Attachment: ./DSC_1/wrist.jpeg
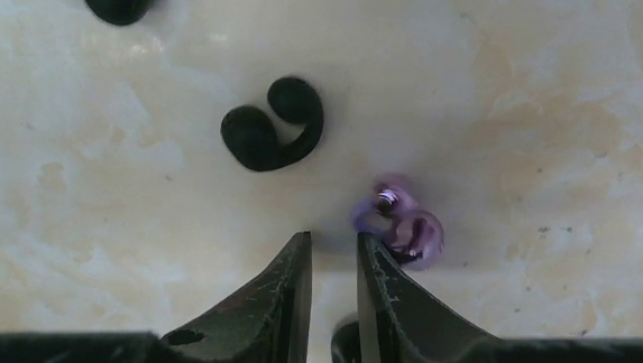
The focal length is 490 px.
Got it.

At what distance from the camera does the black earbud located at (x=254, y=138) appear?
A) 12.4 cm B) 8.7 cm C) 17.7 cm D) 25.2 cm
A

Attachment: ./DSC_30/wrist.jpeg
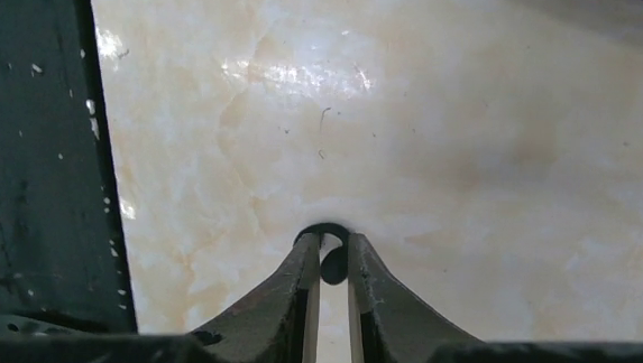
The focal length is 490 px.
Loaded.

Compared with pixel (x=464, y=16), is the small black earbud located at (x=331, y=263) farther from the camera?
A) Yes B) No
A

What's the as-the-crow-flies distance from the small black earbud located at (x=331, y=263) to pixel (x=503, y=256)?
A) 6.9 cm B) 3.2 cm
A

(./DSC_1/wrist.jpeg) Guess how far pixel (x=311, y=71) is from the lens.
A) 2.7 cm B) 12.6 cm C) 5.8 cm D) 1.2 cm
B

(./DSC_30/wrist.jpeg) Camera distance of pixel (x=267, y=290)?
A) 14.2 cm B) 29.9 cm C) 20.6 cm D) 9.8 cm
D

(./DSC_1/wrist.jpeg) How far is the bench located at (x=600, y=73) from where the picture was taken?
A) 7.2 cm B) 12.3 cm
B

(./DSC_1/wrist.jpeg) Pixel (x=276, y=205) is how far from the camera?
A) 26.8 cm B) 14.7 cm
B

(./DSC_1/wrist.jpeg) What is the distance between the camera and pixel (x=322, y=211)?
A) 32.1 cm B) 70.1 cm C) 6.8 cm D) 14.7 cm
D

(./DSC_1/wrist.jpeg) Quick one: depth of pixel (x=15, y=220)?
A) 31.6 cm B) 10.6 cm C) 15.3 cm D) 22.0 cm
C

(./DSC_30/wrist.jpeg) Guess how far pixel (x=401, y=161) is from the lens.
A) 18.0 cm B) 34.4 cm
A

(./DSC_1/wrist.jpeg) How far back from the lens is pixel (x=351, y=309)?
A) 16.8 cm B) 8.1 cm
A

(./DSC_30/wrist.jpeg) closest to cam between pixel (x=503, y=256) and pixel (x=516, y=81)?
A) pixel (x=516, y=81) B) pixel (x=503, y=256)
A

